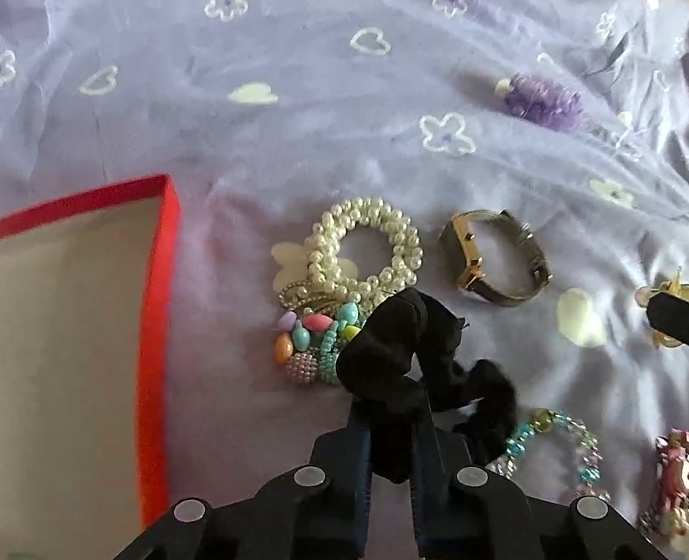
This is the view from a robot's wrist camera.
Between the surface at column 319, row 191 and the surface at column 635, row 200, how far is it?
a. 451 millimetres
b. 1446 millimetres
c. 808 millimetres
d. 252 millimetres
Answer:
d
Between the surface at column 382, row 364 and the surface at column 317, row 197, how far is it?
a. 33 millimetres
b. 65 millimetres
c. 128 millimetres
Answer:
c
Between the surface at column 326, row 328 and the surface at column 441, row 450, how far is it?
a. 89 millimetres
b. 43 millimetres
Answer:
a
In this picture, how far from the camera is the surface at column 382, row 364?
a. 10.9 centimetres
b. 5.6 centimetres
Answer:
a
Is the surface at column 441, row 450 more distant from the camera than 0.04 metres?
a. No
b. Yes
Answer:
b
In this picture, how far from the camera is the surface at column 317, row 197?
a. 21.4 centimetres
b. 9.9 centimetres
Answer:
a
